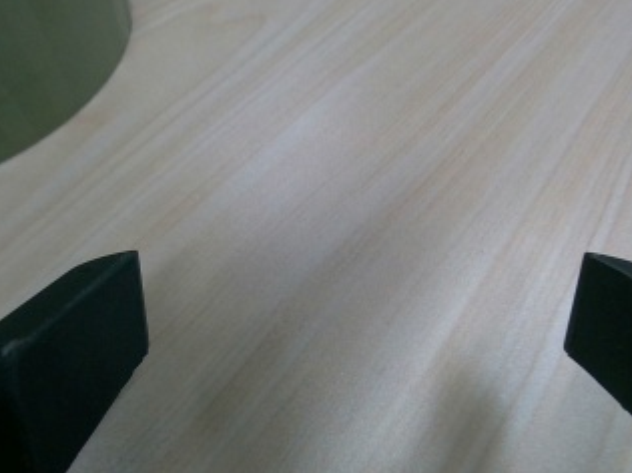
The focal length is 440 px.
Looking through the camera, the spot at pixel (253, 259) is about 5.1in away.
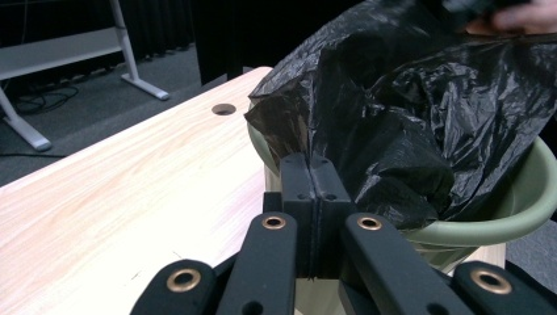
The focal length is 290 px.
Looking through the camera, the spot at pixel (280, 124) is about 5.3in away.
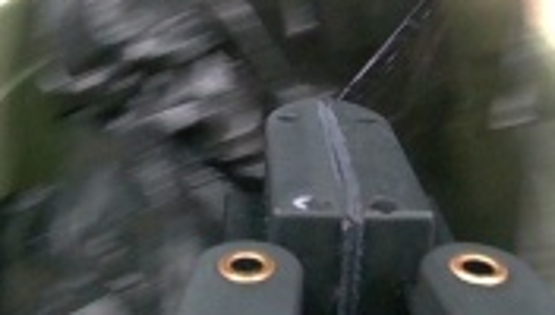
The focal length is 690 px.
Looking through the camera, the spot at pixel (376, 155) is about 3.8in away.
